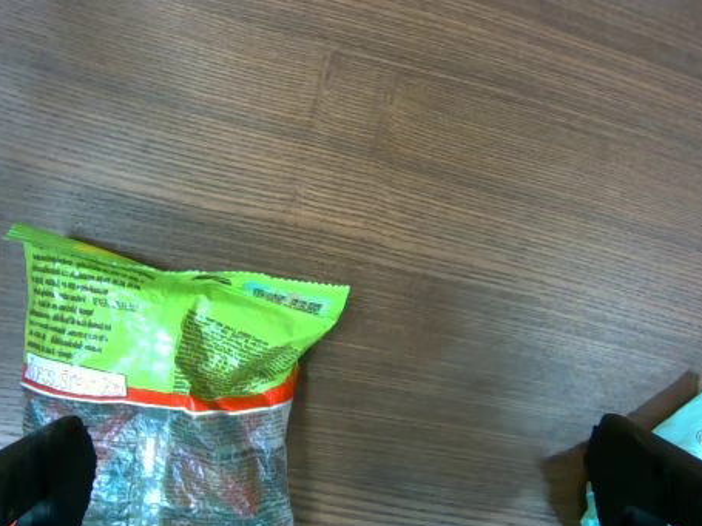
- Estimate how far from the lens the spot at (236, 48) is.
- About 252 mm
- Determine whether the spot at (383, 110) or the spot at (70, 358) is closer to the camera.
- The spot at (70, 358)
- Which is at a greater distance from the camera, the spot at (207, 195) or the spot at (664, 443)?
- The spot at (207, 195)
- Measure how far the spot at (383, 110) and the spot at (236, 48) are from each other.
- About 81 mm
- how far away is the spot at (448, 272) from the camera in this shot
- About 279 mm
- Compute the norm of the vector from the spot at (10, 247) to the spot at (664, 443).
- About 265 mm
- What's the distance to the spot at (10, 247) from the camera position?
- About 234 mm
